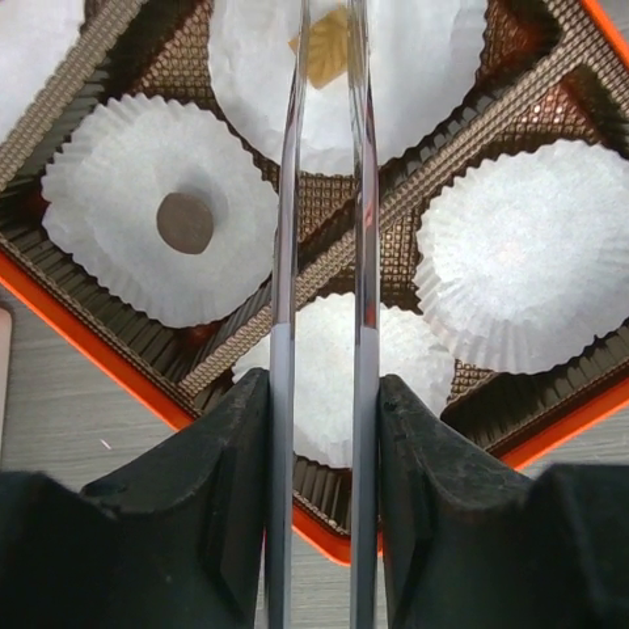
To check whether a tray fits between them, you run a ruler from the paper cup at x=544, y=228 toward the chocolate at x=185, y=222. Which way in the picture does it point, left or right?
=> left
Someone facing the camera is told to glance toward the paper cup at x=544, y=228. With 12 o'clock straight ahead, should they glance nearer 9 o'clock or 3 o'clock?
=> 9 o'clock
